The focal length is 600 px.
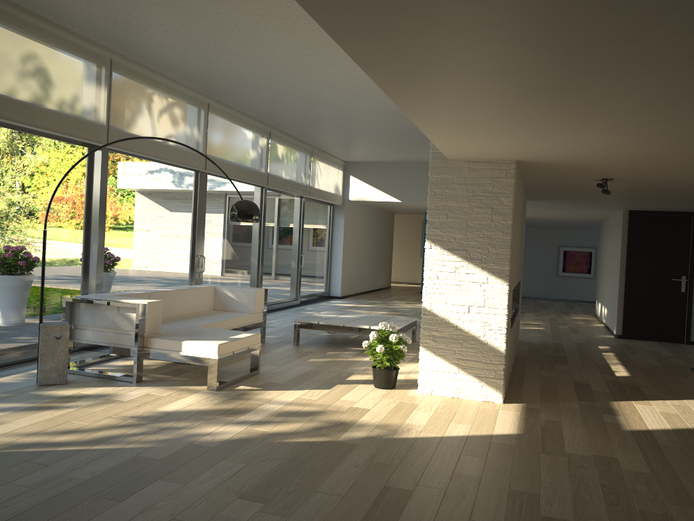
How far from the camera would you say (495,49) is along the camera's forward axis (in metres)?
2.21

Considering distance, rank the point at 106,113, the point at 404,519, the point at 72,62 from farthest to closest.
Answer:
the point at 106,113
the point at 72,62
the point at 404,519

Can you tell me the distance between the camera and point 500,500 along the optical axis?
9.64ft

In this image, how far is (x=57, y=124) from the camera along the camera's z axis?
5.48 metres

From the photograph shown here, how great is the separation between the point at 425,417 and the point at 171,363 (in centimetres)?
261

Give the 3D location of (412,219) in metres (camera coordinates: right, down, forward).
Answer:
(2.21, -1.12, 20.27)

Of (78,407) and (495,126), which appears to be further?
(78,407)

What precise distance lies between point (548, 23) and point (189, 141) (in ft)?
20.3

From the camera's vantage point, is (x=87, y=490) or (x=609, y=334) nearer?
(x=87, y=490)

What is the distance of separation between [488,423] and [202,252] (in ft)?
16.1

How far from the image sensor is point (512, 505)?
2.88 meters

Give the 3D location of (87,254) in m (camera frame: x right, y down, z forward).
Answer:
(-2.65, 0.02, 6.13)

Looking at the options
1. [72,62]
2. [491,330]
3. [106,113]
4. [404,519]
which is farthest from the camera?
[106,113]

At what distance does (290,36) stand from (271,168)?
176 inches

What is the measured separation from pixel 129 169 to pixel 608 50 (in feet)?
18.1

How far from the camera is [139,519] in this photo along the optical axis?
2.55 metres

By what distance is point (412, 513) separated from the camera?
2.75 meters

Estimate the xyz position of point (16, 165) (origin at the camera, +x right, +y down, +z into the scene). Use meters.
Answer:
(-2.89, -0.77, 5.26)

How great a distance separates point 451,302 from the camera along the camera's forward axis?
4944 mm

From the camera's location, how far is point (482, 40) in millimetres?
2122

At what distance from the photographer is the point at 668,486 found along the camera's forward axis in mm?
3238

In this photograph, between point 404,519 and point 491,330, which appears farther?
point 491,330

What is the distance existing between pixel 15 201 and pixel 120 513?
12.0ft
